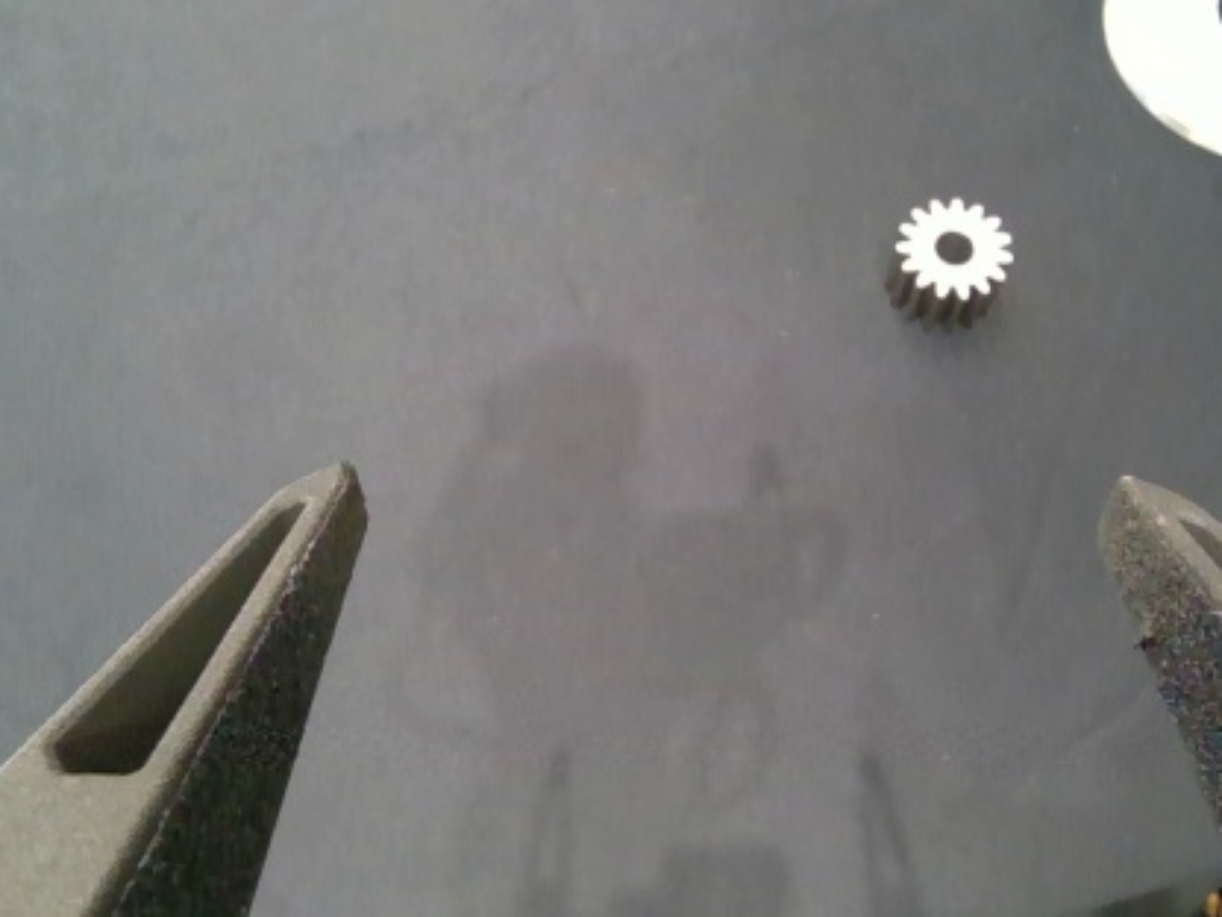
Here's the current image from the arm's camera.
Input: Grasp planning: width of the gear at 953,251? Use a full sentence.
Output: The gear at 953,251 is approximately 1.6 inches in width.
